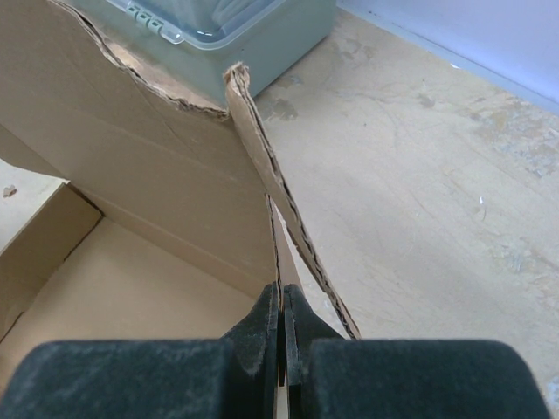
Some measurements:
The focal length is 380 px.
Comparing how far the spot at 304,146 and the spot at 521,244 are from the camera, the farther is the spot at 304,146.
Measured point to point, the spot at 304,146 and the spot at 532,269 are 0.25 metres apart.
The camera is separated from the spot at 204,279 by 0.36 metres.
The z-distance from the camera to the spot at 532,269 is 0.33 metres.
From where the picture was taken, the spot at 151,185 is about 0.21 metres away.
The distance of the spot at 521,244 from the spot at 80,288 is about 0.42 metres.
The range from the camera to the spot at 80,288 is 0.37 metres.
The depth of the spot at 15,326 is 0.36 metres.
